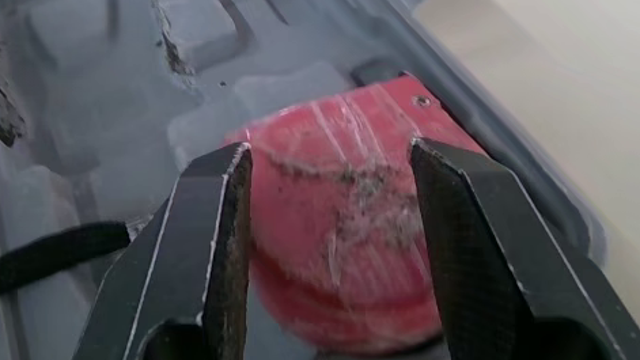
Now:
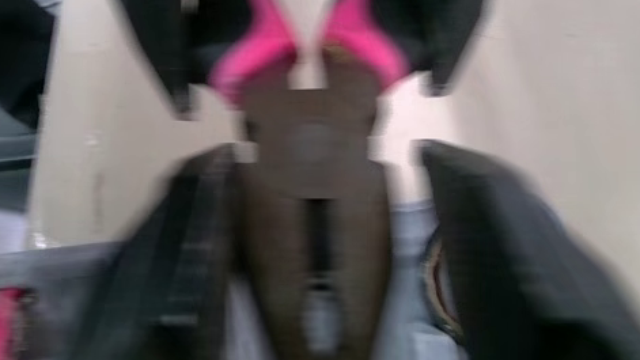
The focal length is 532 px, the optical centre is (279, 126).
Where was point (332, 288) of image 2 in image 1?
moved
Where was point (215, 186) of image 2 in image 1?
on the gripper
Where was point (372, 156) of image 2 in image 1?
moved
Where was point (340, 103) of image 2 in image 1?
moved
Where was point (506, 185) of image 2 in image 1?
on the gripper
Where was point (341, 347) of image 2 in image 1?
moved
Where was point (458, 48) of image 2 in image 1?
moved
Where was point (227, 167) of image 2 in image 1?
on the gripper
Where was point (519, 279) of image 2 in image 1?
on the gripper
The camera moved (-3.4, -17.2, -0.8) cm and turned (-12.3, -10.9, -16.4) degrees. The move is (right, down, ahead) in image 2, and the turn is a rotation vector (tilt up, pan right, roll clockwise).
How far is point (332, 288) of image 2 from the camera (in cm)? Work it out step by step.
In image 1: it moved, so can't triangulate
Depth ≈ 8.1 cm
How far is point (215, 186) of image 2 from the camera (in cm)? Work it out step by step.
In image 1: it moves with the camera, so can't triangulate
Depth ≈ 7.8 cm
